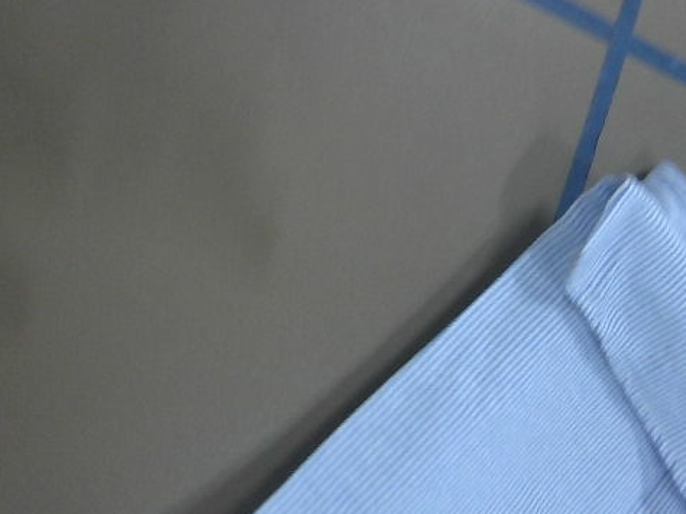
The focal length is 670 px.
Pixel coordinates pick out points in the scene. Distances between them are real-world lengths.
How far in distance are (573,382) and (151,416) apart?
0.546 feet

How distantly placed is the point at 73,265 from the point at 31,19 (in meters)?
0.080

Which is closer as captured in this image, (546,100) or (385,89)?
(385,89)

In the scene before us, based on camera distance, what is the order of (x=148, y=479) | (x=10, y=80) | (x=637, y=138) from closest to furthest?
(x=10, y=80) < (x=148, y=479) < (x=637, y=138)

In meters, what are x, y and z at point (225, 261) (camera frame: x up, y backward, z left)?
(-0.002, -0.239, 0.042)

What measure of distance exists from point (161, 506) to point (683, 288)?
21.2cm

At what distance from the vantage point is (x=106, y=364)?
0.228 m

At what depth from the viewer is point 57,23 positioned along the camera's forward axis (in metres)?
0.214

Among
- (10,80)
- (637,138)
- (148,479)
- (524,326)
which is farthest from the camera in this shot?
(637,138)

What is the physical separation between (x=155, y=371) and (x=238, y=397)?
0.031m

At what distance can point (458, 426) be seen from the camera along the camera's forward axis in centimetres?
26.1

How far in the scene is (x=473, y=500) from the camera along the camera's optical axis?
26.8cm

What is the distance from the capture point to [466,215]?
10.53 inches

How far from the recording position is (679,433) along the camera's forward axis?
0.940 ft

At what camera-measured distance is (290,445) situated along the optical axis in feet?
0.829

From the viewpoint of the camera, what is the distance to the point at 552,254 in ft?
0.862

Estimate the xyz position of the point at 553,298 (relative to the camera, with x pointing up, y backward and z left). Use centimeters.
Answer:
(-1.6, -26.4, -8.2)

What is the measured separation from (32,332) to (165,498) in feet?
0.245

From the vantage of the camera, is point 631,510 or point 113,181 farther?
point 631,510

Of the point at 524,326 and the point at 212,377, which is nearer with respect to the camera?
the point at 212,377

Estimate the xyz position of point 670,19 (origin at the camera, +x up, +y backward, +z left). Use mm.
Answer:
(105, -297, -145)

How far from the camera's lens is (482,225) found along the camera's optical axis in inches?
10.63

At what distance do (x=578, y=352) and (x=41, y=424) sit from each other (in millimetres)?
202
